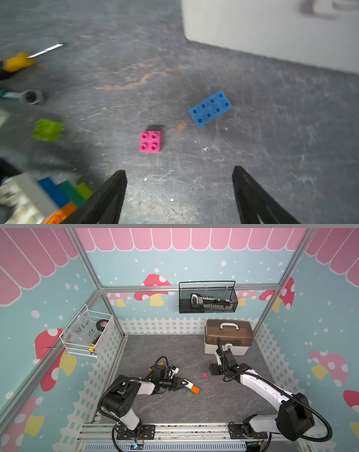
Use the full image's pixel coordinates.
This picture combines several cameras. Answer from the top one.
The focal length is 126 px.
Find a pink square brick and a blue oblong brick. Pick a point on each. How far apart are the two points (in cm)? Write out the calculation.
Pink square brick: pixel (151, 141), depth ≈ 20.4 cm
Blue oblong brick: pixel (210, 108), depth ≈ 20.5 cm
Gap in the image plane ≈ 10.9 cm
Depth gap = 20.5 - 20.4 = 0.1 cm
Total distance = √(gap in the image plane² + depth gap²) = √(10.9² + 0.1²) = 10.9 cm
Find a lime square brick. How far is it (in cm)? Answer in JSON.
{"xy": [48, 129], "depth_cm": 22.7}
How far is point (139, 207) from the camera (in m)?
0.205
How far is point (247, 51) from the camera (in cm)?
23.3
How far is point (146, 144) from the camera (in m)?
0.202
